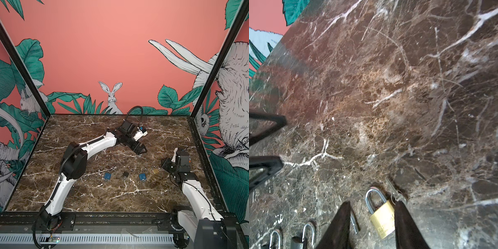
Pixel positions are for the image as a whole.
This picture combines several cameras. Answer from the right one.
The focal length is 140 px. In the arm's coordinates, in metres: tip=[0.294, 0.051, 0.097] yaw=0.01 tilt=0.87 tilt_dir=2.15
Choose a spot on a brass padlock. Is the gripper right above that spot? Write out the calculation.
Brass padlock: pixel (381, 217)
Where the gripper would land: (408, 189)
Error right in the image ≈ -0.032 m
Error up in the image ≈ -0.031 m
Image right, in the arm's axes = (cos(yaw), sin(yaw)) = (cos(0.01), sin(0.01)) = (1.000, 0.010)
Image up, in the arm's axes = (-sin(yaw), cos(yaw)) = (-0.010, 1.000)
Move = error right * image right + error up * image up = -0.032 * (1.000, 0.010) + (-0.031) * (-0.010, 1.000) = (-0.032, -0.031) m
Target = tip + move = (0.294, 0.051) + (-0.032, -0.031) = (0.262, 0.020) m
Distance to move = sqrt((-0.032)^2 + (-0.031)^2) = 0.045 m
Lined up (within 0.02 m)? 0.045 >= 0.02, so no
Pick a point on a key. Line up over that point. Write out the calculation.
Key: pixel (389, 186)
Where the gripper would land: (408, 189)
Error right in the image ≈ -0.023 m
Error up in the image ≈ 0.002 m
Image right, in the arm's axes = (cos(yaw), sin(yaw)) = (cos(0.01), sin(0.01)) = (1.000, 0.010)
Image up, in the arm's axes = (-sin(yaw), cos(yaw)) = (-0.010, 1.000)
Move = error right * image right + error up * image up = -0.023 * (1.000, 0.010) + 0.002 * (-0.010, 1.000) = (-0.023, 0.002) m
Target = tip + move = (0.294, 0.051) + (-0.023, 0.002) = (0.271, 0.053) m
Distance to move = sqrt((-0.023)^2 + 0.002^2) = 0.023 m
Lined up already (within 0.02 m)? 0.023 >= 0.02, so no
